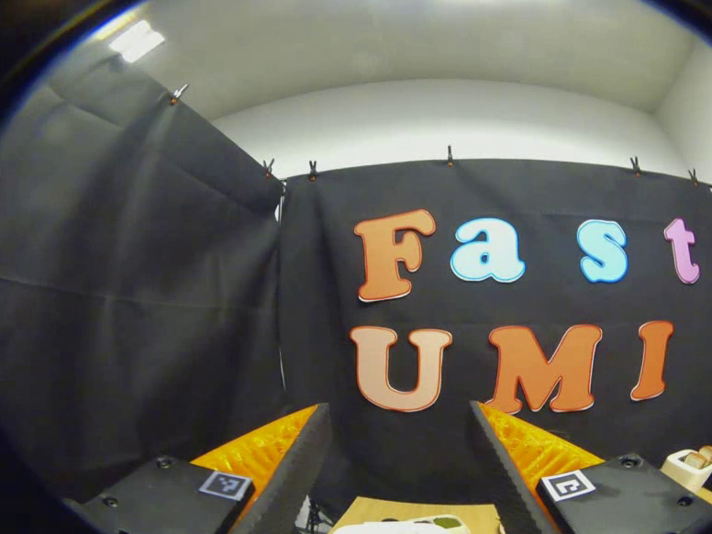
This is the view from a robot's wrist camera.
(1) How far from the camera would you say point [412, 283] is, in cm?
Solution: 87.5 centimetres or so.
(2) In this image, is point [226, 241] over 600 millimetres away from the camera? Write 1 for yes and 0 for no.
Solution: 1
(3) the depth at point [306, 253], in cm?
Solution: Estimated at 108.2 centimetres.
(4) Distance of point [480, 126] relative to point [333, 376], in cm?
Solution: About 139.3 centimetres, straight-line.
